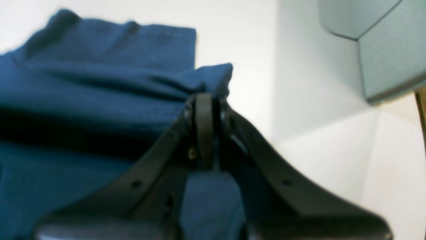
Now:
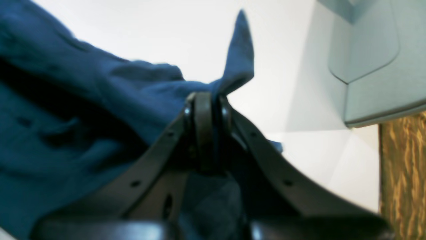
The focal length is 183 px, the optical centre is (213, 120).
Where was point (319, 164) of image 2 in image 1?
[340, 177]
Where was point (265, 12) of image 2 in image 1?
out of view
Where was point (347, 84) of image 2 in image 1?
[357, 41]
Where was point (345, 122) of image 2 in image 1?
[367, 98]
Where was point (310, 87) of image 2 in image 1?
[301, 63]
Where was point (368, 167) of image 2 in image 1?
[418, 156]
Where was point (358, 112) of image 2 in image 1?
[384, 81]
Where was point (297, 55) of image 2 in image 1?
[270, 23]
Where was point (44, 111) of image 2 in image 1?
out of view
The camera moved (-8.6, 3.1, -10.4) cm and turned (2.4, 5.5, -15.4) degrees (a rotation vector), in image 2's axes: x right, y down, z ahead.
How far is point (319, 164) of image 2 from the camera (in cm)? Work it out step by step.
Match in image 1: (340, 177)
Lens distortion: small
Corrected for the turn = (340, 177) rotated by (-2.4, -5.5, 15.4) degrees = (298, 210)
Disparity in y = 210 - 164 = 46 px
Pixels from centre = 210 - 120 = 90 px
Depth = (focal length · move down - pixels from centre · move ahead) / disparity = (183 · 3.1 - 90 · (-10.4)) / 46 = (567.3 - (-936)) / 46 = 1503.3 / 46 = 32.7 cm
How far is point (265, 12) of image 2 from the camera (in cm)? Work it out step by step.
Match in image 1: out of view, so can't triangulate
Depth ≈ 38.2 cm
